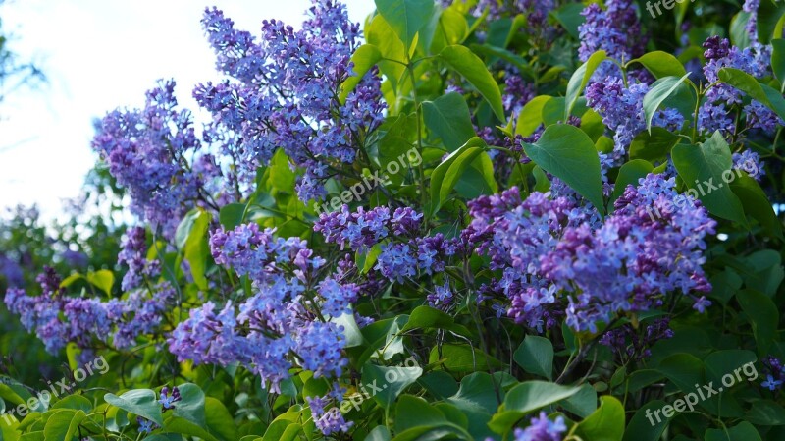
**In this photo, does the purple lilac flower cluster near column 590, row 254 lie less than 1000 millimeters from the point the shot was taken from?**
yes

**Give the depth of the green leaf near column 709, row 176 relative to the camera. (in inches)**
38.2 inches or so.

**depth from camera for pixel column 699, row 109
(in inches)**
Roughly 42.0 inches from the viewpoint.

